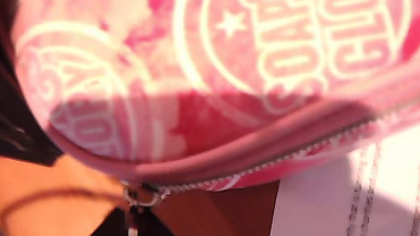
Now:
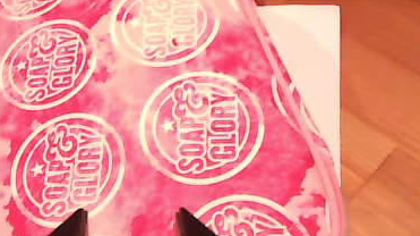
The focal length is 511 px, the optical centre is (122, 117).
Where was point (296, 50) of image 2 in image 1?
out of view
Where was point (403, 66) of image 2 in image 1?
out of view
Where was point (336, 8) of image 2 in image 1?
out of view
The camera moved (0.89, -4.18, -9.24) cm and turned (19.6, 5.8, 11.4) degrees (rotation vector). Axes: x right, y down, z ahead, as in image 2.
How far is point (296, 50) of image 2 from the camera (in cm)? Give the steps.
In image 1: out of view, so can't triangulate
Depth by eye ≈ 34.8 cm
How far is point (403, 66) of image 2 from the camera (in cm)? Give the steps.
In image 1: out of view, so can't triangulate
Depth by eye ≈ 32.4 cm
